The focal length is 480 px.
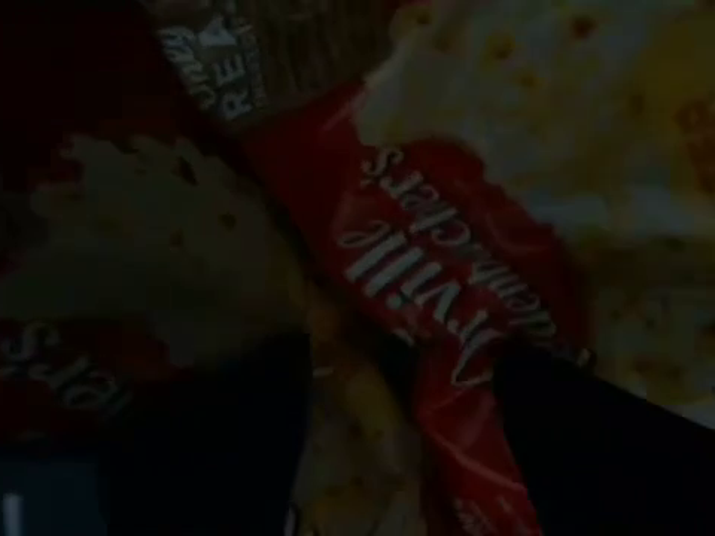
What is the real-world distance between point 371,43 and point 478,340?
0.196 feet

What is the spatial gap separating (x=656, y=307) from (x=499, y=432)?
0.136ft

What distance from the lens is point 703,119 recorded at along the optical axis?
0.087 m

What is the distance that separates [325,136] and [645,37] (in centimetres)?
6.0

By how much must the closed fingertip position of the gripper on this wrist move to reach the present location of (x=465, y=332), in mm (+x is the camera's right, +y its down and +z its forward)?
(10, -7, -13)

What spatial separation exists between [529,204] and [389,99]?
34 millimetres

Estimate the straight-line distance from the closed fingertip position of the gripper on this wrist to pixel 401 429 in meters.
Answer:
0.017

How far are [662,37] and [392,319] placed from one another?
7.0 centimetres

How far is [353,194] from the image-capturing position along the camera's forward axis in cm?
9.1

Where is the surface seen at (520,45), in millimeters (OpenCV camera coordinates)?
(29, -40, 86)

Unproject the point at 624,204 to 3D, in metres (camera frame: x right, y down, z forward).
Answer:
(0.052, -0.012, 0.092)

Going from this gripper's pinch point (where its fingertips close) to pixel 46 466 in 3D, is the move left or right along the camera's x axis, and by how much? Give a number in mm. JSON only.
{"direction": "left", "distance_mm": 34}

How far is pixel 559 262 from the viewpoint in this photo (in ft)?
0.314

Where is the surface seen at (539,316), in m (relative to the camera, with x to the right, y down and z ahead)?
(0.037, 0.010, 0.096)

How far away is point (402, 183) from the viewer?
0.298 ft

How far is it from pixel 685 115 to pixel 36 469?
108 mm

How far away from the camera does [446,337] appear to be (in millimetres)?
95

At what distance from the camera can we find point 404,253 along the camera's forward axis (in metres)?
0.093

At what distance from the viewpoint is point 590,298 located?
9.9cm

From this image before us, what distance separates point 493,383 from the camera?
0.315ft

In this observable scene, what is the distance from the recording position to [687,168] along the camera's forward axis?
0.090 m

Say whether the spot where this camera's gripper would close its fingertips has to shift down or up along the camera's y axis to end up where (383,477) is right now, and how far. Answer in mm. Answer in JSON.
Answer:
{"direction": "down", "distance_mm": 23}
